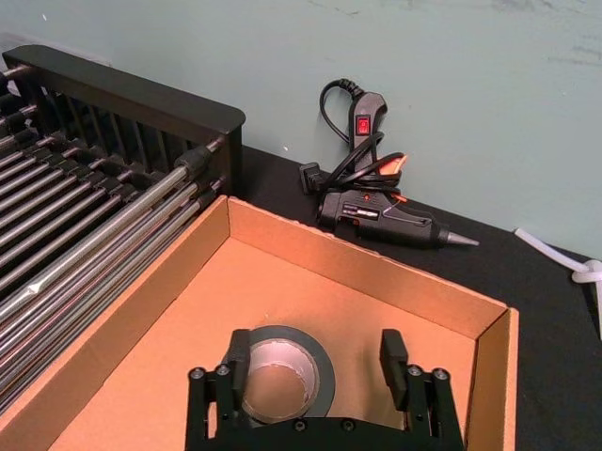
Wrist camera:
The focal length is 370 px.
Can you see the silver tape? Answer yes or no.
Answer: Yes
As seen in the photo, which lies farther from the camera: pixel (x=226, y=132) or pixel (x=108, y=61)?
Answer: pixel (x=108, y=61)
Guess how far pixel (x=171, y=93) is from the lens. In millimeters, please. Roughly is fine. Just the number.
Answer: 265
